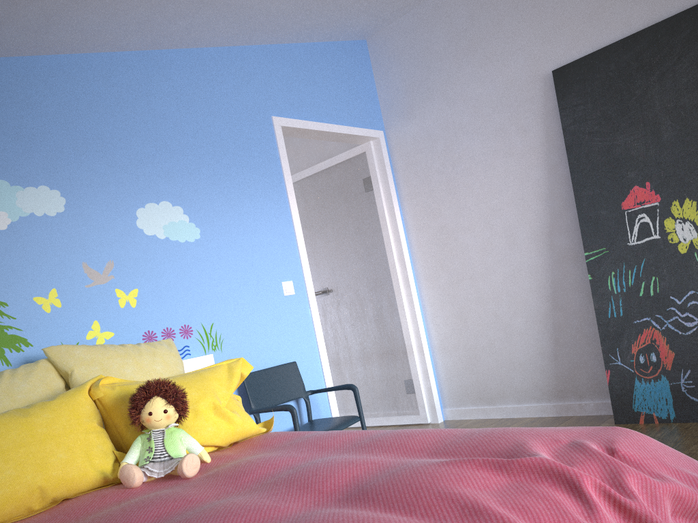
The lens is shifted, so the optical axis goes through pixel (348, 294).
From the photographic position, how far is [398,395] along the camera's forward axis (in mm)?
4427

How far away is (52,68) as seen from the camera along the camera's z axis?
273 centimetres

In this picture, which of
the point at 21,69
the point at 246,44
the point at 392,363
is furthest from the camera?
the point at 392,363

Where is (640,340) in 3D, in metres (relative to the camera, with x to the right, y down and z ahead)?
(1.53, 0.24, 3.16)

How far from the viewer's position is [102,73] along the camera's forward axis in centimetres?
290

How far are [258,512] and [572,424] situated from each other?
8.54ft

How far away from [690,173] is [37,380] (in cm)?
307

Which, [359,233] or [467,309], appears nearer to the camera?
[467,309]

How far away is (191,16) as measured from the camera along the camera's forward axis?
289 cm

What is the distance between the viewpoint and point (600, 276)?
330 cm

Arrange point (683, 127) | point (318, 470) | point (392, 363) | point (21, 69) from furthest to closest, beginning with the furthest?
1. point (392, 363)
2. point (683, 127)
3. point (21, 69)
4. point (318, 470)

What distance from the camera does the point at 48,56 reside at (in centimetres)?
273

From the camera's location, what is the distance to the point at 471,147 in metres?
3.93

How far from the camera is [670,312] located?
306 cm

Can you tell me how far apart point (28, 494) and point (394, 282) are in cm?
296

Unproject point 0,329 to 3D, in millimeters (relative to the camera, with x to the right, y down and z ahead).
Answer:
(-1384, 140, 2396)

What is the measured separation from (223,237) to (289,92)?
114cm

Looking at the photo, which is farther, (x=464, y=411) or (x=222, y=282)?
(x=464, y=411)

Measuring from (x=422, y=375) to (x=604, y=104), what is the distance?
2.09m

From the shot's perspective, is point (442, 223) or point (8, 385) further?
point (442, 223)

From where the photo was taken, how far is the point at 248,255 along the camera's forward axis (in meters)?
3.33

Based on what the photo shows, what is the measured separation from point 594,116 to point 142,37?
2.39m

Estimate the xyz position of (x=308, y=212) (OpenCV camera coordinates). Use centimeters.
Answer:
(-32, -65, 482)
